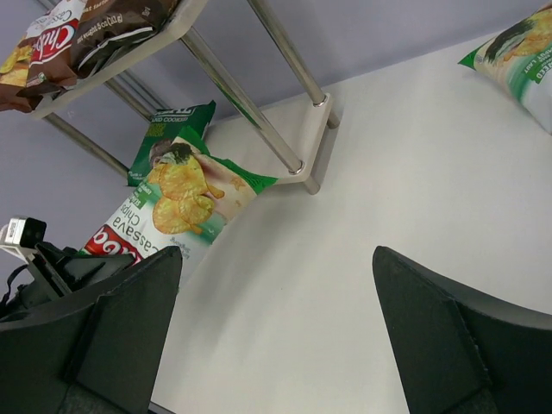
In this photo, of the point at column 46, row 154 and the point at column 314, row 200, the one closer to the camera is the point at column 314, row 200.
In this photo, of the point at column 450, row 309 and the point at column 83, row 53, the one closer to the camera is the point at column 450, row 309.
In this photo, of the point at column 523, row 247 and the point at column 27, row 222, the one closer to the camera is the point at column 523, row 247.
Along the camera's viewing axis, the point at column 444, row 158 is 49.7 cm out.
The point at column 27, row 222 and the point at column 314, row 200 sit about 43.1 cm from each other.
